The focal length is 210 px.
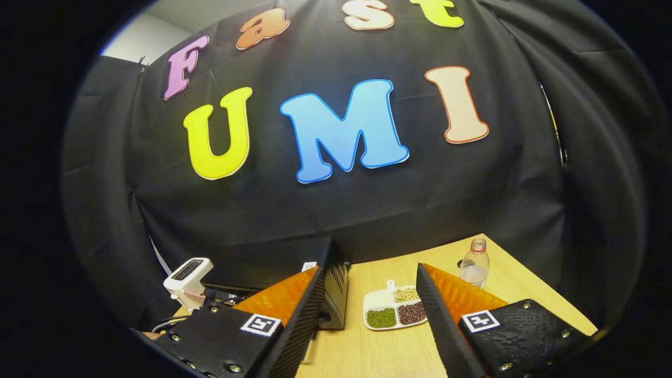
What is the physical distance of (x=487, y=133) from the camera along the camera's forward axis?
0.521 m

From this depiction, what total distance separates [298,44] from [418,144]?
544 mm

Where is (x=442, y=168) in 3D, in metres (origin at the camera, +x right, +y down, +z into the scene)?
(0.318, -0.070, 0.568)

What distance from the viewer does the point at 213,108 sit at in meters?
0.591

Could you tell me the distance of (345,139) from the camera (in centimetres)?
57.2

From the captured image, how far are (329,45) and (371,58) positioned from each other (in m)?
0.146

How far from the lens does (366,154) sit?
578 millimetres

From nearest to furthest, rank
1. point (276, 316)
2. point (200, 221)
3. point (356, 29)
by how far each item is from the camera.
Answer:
point (276, 316), point (356, 29), point (200, 221)

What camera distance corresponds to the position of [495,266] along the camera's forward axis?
1.432 feet

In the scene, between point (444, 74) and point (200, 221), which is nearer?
point (444, 74)

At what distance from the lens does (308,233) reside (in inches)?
26.01

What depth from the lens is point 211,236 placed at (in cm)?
69.0

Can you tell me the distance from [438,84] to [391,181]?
1.231 ft

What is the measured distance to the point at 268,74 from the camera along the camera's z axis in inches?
21.76

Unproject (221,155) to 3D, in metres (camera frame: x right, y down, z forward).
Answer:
(-0.395, -0.124, 0.628)

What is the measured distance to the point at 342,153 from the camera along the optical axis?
1.913ft

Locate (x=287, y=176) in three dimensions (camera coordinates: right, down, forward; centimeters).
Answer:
(-14.8, -4.1, 62.3)

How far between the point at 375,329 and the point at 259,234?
504mm

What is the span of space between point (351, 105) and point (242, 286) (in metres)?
0.590

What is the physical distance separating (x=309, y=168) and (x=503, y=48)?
0.902 meters

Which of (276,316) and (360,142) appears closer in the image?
(276,316)

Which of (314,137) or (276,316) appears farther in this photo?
(314,137)

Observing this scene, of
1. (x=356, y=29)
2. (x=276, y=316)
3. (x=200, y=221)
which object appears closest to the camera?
(x=276, y=316)
